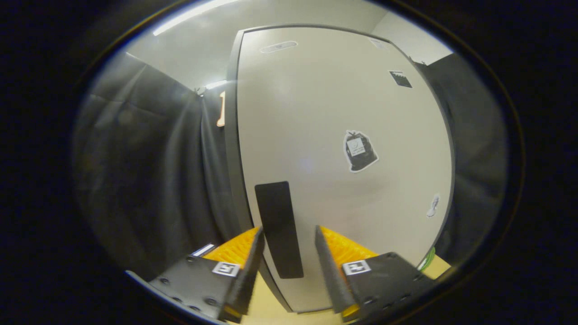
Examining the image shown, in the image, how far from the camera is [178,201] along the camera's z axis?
0.570m

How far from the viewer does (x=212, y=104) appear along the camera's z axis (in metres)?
0.798

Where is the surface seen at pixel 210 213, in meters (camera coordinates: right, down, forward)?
(-0.488, 0.303, 0.738)

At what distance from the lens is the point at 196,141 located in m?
0.739

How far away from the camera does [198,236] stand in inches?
23.65

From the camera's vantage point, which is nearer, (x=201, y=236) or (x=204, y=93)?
(x=201, y=236)

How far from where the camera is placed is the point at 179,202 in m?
0.572

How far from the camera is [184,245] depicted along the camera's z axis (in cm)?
49.8

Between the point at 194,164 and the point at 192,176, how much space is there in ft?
0.272

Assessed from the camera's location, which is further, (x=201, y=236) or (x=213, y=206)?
(x=213, y=206)

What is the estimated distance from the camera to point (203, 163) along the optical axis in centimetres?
76.3

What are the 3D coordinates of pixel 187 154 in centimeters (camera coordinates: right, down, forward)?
(-59.5, -8.9, 67.6)

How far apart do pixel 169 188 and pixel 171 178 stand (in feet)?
0.190

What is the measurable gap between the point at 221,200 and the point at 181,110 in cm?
67.5

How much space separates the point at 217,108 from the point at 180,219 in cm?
78.5

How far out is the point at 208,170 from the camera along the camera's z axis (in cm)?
75.8
